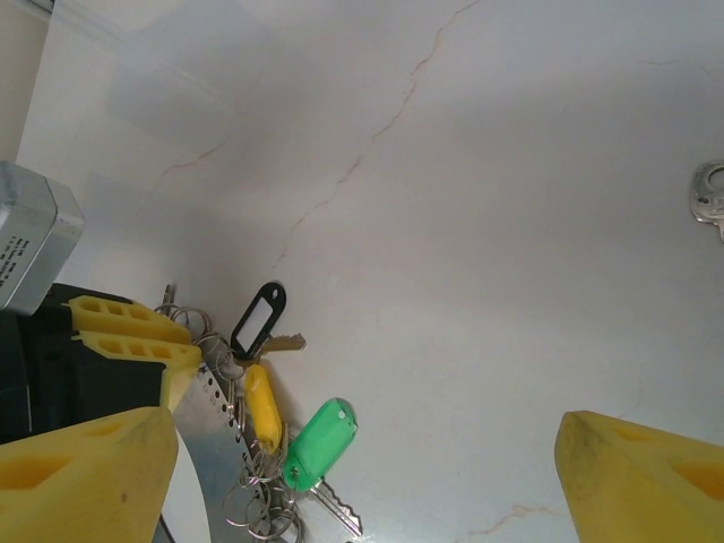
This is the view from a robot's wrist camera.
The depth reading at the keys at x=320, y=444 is 20.4 centimeters.
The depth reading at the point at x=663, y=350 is 13.7 centimeters.
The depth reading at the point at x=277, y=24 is 28.9 centimeters.
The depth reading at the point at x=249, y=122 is 28.8 centimeters.
